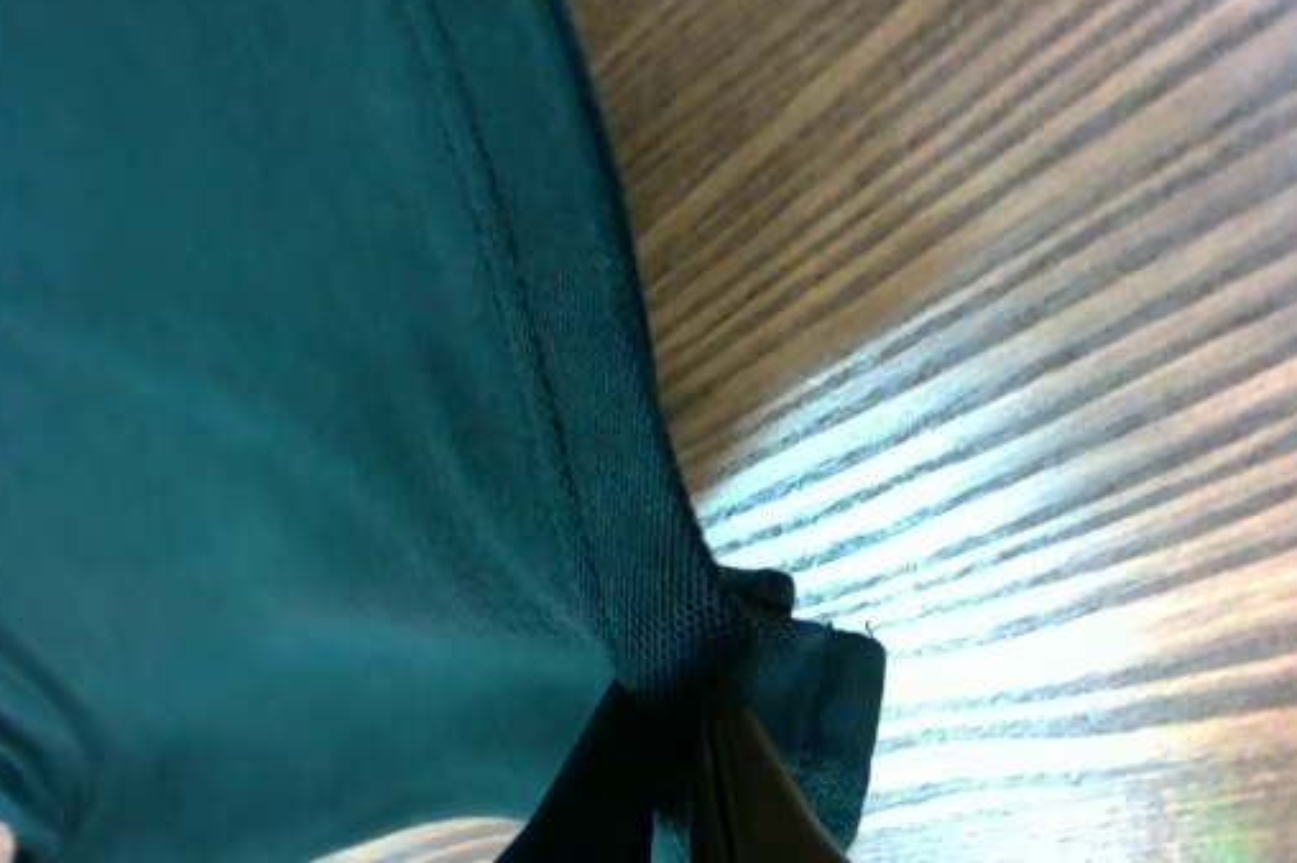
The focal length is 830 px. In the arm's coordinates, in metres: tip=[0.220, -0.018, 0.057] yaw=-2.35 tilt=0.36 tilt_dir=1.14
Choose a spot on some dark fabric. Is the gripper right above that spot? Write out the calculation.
Dark fabric: at (282, 547)
Where the gripper would land: (798, 402)
Gap right in the picture: about -0.145 m
Gap up in the picture: about -0.083 m
Picture right, in the arm's axes = (cos(yaw), sin(yaw)) = (cos(-2.35), sin(-2.35)) = (-0.703, -0.711)
Picture up, in the arm's axes = (-sin(yaw), cos(yaw)) = (0.711, -0.703)
Move = gap right * picture right + gap up * picture up = -0.145 * (-0.703, -0.711) + (-0.083) * (0.711, -0.703) = (0.043, 0.161) m
Target = tip + move = (0.220, -0.018) + (0.043, 0.161) = (0.263, 0.143) m
Length of the move = sqrt(0.043^2 + 0.161^2) = 0.167 m
Lined up (within 0.02 m)? 0.167 >= 0.02, so no
